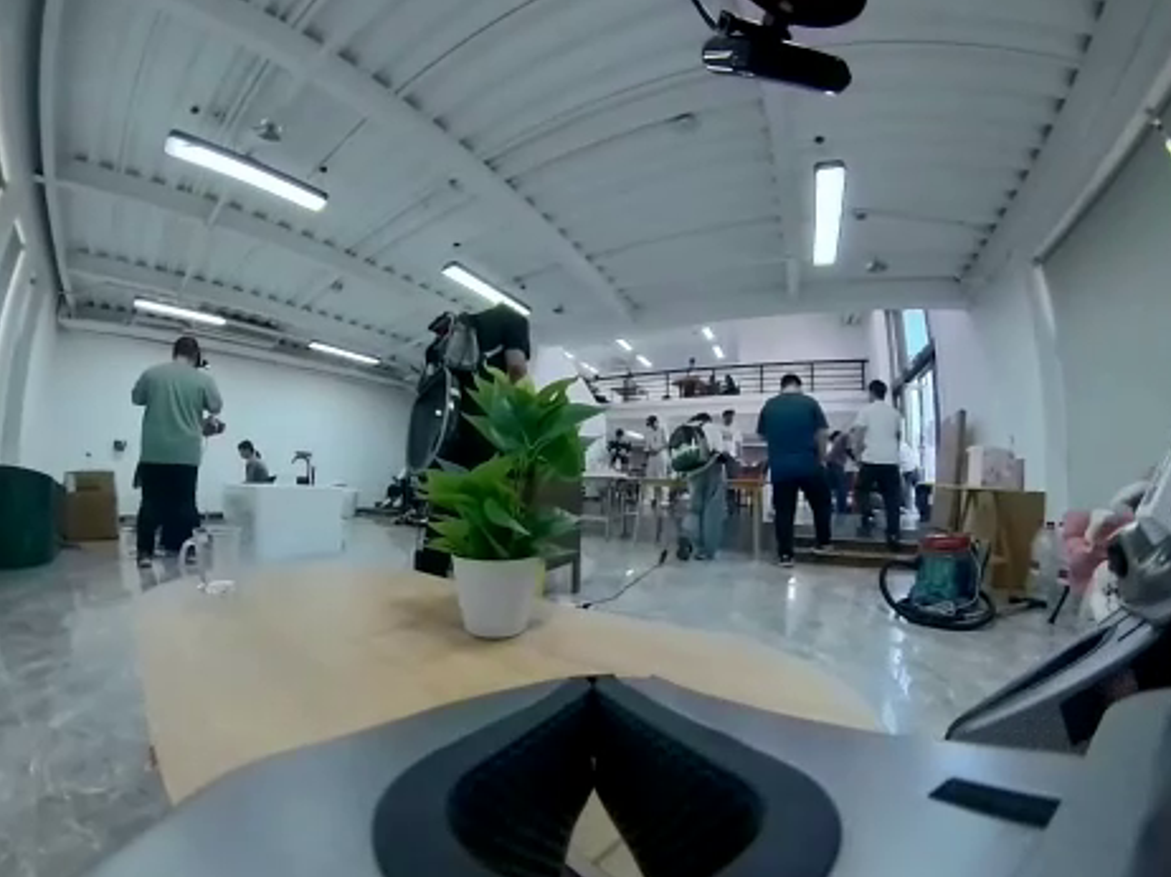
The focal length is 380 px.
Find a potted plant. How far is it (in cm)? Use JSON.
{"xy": [492, 525], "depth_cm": 40.7}
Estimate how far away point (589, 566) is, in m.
2.942
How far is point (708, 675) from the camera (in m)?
0.346
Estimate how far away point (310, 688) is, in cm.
26.9
